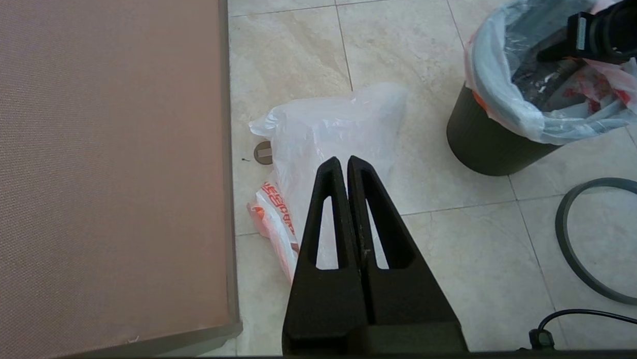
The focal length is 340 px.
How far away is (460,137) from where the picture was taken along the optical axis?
70.4cm

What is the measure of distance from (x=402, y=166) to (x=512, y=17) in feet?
1.10

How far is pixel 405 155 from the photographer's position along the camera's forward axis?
0.77 meters

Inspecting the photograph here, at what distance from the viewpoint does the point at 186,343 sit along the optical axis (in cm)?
41.3

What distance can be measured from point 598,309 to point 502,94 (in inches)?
18.96

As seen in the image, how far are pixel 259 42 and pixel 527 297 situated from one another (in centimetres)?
86.0

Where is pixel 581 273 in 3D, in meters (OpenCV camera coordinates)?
(0.516, 0.185, 0.659)

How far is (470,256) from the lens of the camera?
682mm

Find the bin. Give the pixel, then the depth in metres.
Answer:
[487,147], 0.635 metres

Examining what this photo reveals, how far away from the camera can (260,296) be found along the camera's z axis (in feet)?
2.11

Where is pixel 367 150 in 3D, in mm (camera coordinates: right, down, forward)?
(92, -56, 644)

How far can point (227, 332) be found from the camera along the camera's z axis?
1.816 feet

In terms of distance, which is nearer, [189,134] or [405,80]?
[189,134]

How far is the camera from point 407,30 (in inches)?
36.21

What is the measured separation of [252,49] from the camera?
35.08 inches

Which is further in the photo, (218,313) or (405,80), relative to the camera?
(405,80)

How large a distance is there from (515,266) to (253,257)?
52.6 centimetres
